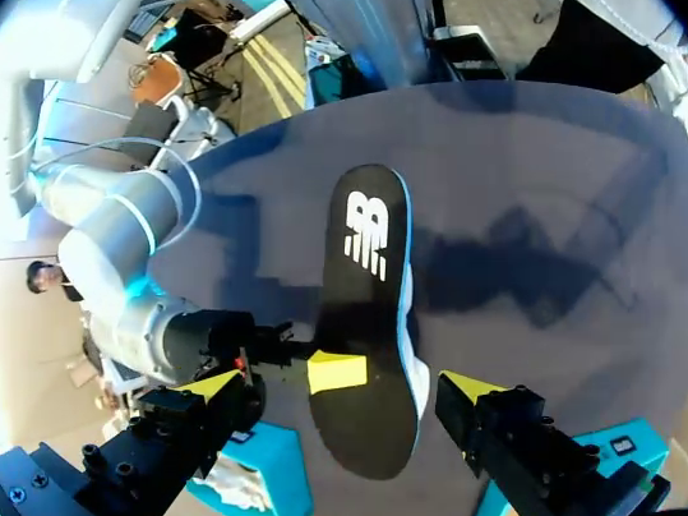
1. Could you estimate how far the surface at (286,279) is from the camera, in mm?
It's about 481 mm away.
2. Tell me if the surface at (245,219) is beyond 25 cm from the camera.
Yes.
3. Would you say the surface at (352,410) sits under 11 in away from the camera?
Yes.
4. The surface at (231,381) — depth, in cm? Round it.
9 cm.
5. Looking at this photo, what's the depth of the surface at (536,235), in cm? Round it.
The surface at (536,235) sits about 33 cm away.
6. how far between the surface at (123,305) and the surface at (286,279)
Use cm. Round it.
Around 29 cm, point to point.
